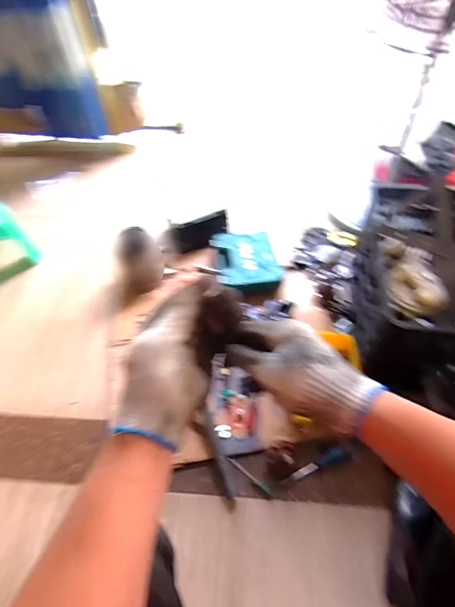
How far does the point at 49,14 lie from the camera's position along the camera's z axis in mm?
1263

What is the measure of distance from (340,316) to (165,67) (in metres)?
1.450

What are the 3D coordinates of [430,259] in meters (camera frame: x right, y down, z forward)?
(0.603, -0.131, 1.042)

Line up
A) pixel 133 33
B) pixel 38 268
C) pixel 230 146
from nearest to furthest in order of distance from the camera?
pixel 38 268, pixel 133 33, pixel 230 146

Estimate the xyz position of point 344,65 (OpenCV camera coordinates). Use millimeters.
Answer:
(457, -926, 1364)

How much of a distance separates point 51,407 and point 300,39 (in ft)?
5.342

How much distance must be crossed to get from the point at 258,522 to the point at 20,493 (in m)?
0.559

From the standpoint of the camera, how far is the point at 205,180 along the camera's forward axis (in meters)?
2.031

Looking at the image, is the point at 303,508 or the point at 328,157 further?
the point at 328,157

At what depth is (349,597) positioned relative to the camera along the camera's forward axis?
66.8cm

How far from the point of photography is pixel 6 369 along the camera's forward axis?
100.8 centimetres

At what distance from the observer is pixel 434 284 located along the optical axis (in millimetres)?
788

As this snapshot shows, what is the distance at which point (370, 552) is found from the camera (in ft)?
2.297

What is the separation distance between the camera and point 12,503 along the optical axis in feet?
2.671

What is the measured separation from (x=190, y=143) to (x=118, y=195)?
1.803 ft

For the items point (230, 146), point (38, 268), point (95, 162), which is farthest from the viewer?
point (95, 162)

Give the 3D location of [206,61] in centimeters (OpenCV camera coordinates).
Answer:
(-9.9, -112.2, 162.8)

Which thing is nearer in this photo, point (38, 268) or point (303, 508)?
point (303, 508)

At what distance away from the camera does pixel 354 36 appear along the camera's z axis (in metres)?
1.279

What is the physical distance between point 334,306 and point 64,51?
4.610 feet

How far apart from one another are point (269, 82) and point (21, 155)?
1577 millimetres

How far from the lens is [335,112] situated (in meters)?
1.517

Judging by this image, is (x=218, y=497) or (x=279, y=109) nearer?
(x=218, y=497)
